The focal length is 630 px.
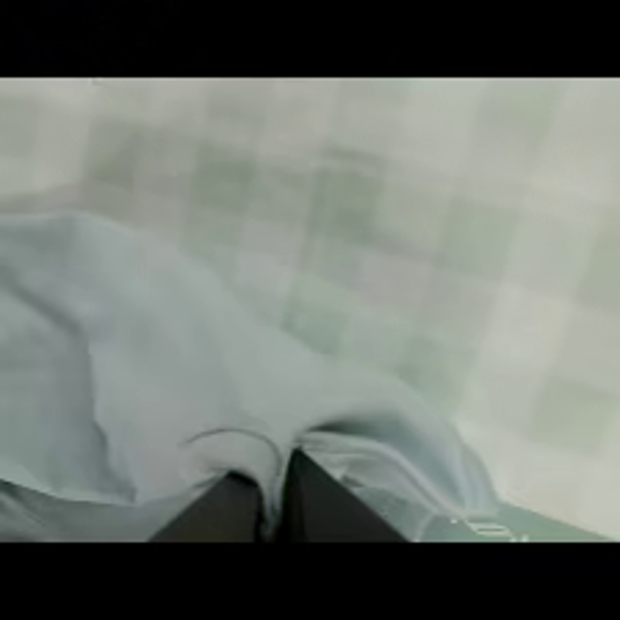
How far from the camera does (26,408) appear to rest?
37.9cm

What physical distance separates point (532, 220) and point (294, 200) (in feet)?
0.44

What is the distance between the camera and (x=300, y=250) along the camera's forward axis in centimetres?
38.6

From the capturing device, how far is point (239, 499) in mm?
154

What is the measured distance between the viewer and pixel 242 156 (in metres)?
0.38

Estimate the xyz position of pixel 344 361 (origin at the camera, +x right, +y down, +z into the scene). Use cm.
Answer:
(4.6, 1.0, 39.0)

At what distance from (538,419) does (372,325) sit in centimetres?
10.8

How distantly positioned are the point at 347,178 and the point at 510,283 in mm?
110

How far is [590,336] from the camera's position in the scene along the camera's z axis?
348 mm

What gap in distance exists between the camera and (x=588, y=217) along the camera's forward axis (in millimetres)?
337

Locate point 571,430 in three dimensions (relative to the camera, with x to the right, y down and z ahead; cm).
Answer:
(17.1, 4.9, 35.9)

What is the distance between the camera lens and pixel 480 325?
1.192ft

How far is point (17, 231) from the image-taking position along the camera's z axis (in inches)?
15.41

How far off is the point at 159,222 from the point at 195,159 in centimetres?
4.6

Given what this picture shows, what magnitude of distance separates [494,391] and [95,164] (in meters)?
0.28

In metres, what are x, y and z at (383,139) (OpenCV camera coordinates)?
(0.065, -0.116, 0.359)

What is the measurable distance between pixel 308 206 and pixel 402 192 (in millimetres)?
55

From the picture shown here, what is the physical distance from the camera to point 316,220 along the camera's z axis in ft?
1.25
